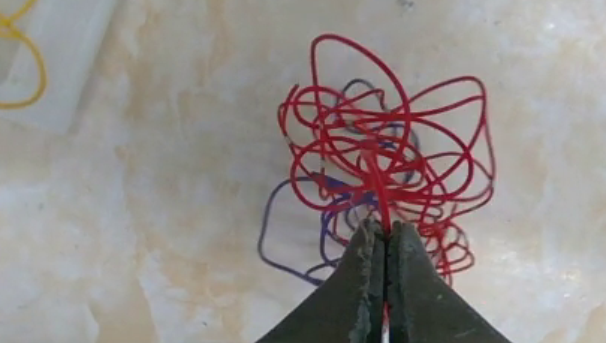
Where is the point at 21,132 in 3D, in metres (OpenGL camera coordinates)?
(-0.125, 0.018, -0.309)

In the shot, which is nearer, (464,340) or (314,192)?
(464,340)

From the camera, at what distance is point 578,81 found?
310 millimetres

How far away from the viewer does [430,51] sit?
310 mm

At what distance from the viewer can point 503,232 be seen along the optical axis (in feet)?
1.013

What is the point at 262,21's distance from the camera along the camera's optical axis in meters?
0.310

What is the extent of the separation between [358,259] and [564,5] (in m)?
0.249

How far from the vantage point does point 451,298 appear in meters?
0.098

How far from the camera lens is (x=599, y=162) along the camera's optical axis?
12.19 inches

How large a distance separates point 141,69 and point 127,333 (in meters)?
0.120

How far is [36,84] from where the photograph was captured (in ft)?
0.863

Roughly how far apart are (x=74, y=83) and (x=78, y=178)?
52 millimetres

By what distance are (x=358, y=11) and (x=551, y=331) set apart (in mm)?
184

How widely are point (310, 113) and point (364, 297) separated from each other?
0.215 metres

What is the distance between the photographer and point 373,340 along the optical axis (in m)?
0.087

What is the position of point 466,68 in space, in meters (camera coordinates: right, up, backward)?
(0.081, 0.051, -0.310)

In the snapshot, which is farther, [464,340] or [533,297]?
[533,297]

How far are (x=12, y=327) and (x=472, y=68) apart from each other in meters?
0.243

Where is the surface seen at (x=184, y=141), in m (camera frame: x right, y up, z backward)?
(-0.053, 0.014, -0.309)

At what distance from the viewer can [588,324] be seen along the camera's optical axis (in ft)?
1.011

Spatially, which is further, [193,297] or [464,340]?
[193,297]
